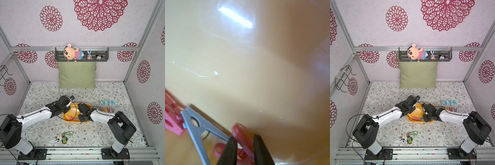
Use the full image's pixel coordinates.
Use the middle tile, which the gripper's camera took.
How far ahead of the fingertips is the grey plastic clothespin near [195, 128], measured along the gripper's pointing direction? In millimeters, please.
6mm along the approach axis.
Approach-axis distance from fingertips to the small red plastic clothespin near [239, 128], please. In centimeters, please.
Something like 0.5cm.
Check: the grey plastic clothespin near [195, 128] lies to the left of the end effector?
Yes
